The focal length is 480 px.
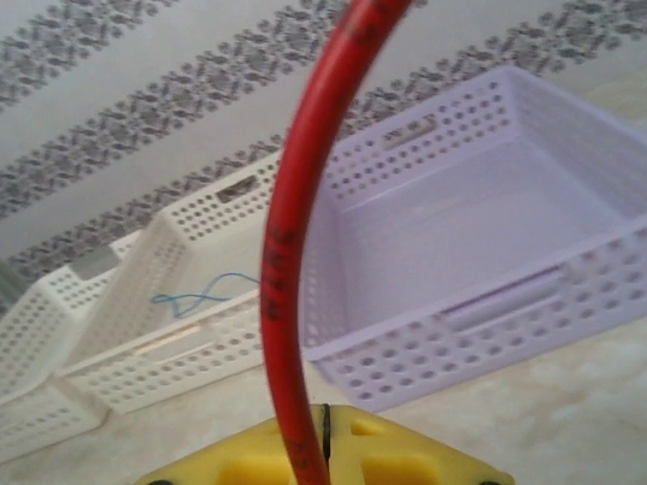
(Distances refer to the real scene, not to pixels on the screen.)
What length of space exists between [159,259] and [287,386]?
2.094 feet

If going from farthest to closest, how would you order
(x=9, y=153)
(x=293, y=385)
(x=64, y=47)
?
(x=9, y=153)
(x=64, y=47)
(x=293, y=385)

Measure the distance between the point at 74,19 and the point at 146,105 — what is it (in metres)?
0.13

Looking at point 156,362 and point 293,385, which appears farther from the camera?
point 156,362

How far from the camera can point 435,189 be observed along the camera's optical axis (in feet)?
1.75

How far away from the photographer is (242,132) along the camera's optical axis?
0.66m

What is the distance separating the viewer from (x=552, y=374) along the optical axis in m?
0.29

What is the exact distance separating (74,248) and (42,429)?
1.398ft

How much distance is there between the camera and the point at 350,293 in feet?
1.47

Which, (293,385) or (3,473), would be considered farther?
(3,473)

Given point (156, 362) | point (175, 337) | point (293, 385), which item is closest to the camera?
point (293, 385)

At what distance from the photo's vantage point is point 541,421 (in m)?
0.27

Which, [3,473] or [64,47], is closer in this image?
[3,473]

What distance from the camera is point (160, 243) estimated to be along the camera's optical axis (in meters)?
0.67

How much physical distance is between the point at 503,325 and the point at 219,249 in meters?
0.48

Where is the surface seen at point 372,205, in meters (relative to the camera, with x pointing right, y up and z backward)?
(0.059, 0.045, -0.570)

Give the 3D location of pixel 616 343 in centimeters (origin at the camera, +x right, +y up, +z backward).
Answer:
(17.9, -6.2, -28.5)

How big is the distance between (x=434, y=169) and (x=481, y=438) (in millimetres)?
353

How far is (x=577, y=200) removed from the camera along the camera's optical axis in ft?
1.33

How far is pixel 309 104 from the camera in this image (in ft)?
0.13

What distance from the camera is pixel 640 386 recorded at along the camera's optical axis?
10.14 inches

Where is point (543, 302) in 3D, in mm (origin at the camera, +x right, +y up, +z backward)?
(128, -35, -273)

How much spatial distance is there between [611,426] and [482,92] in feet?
1.26
